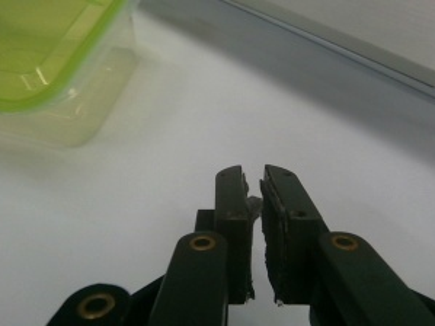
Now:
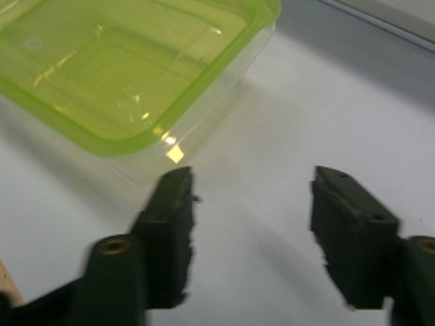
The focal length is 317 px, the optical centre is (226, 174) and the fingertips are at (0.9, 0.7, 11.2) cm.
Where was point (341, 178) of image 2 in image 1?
[231, 225]
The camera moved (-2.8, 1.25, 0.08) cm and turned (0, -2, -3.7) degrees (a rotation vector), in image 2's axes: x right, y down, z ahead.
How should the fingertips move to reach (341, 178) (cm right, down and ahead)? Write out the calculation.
In image 1: (231, 225)
Lens distortion: small
Without the rotation = (231, 225) rotated by (0, 2, 3.7) degrees = (239, 226)
Shift in x = 239 - 341 = -102 px
Pixels from centre = 239 - 226 = 13 px
Depth = (focal length · move right - pixels from centre · move ahead) / shift = (317 · (-2.8) - 13 · 0.08) / (-102) = (-887.6 - 1.04) / (-102) = -888.64 / (-102) = 8.7 cm
Right of the camera = (x - centre x) · depth / focal length = (341 - 226) · 8.7 / 317 = 3.2 cm
Down from the camera = (y - centre y) · depth / focal length = (178 - 174) · 8.7 / 317 = 0.1 cm
From the fingertips = (right, down, depth) - fingertips = (3.2, 0.1, 8.7) - (0.9, 0.7, 11.2) = (2.3, -0.6, -2.5) cm
Between the fingers? maybe
